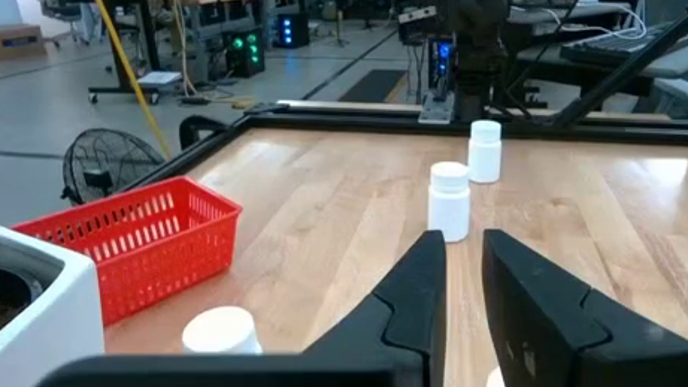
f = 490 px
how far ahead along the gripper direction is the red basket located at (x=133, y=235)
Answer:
27.8 centimetres
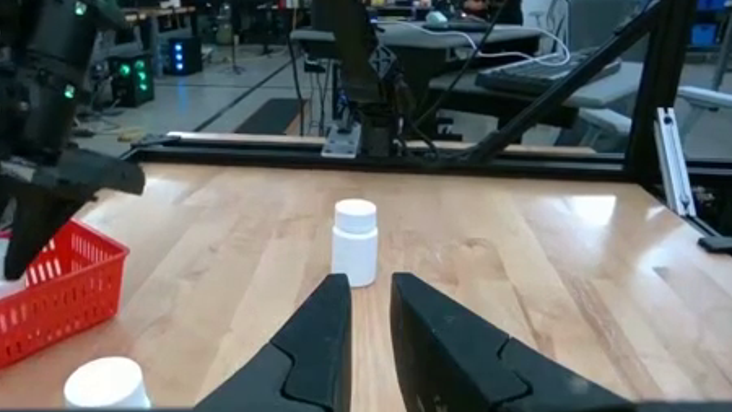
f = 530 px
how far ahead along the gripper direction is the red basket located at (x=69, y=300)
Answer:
24.5 centimetres
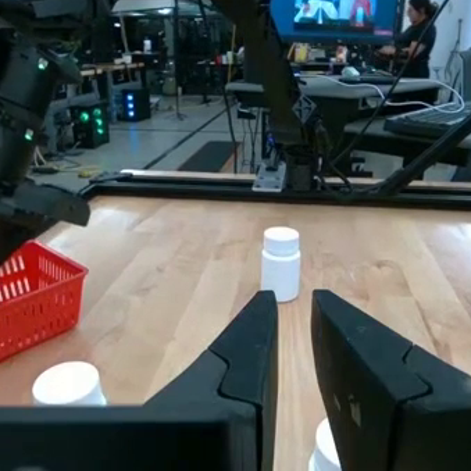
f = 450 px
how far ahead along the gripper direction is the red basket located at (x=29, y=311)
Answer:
24.1 centimetres
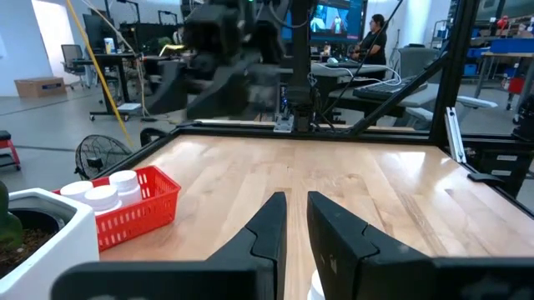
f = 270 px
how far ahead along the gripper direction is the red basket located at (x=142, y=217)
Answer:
22.1 centimetres
